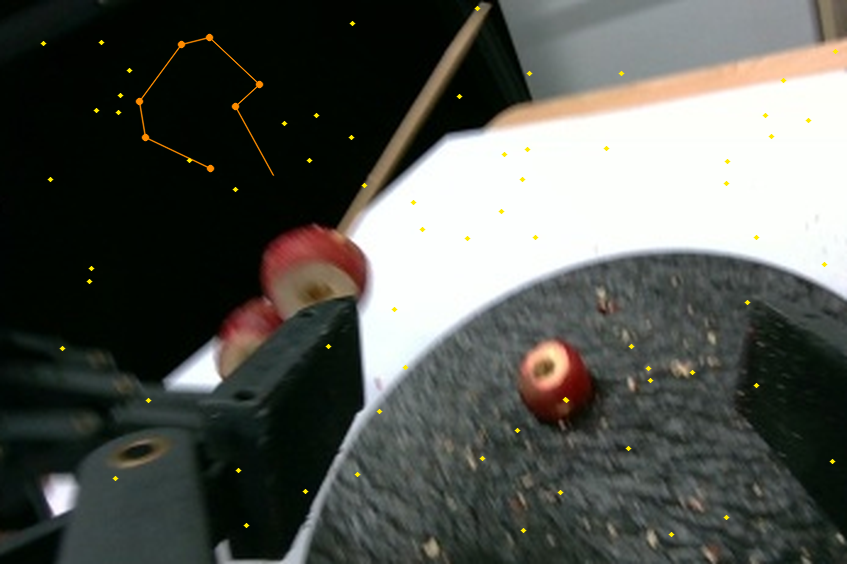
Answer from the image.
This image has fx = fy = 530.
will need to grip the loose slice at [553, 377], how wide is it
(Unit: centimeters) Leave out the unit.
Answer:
2.6
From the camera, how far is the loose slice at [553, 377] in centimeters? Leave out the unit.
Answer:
20.1
